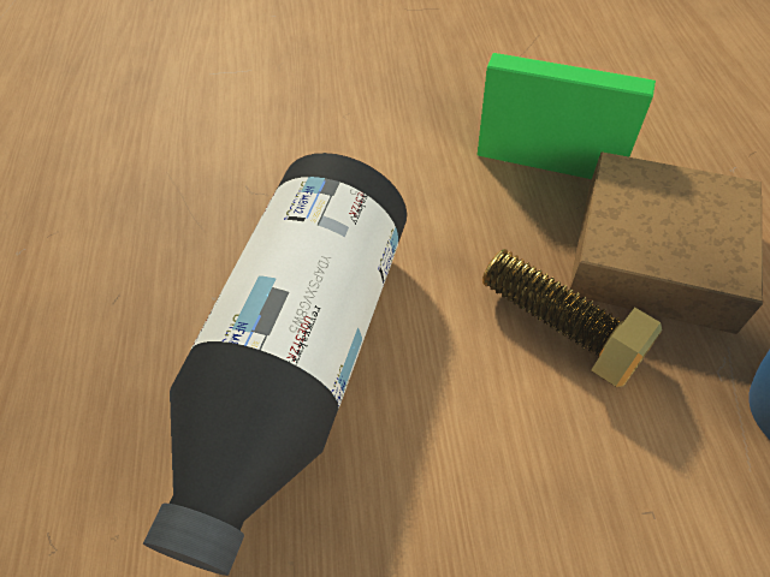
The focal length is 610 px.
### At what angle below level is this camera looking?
56 degrees

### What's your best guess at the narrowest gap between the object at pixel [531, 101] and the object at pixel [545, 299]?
8 centimeters

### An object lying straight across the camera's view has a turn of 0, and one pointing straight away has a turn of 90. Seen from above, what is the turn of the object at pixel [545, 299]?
41 degrees

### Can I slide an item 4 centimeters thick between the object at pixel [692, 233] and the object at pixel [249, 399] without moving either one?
yes

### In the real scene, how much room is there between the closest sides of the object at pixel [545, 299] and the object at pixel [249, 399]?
4 centimeters

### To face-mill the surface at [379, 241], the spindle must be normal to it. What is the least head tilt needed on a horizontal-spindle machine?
28 degrees

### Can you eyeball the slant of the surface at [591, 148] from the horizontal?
90 degrees

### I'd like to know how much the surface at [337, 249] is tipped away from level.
31 degrees

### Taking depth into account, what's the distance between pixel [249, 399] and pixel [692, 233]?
21 centimeters

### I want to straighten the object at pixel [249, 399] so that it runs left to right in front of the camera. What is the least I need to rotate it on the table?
73 degrees

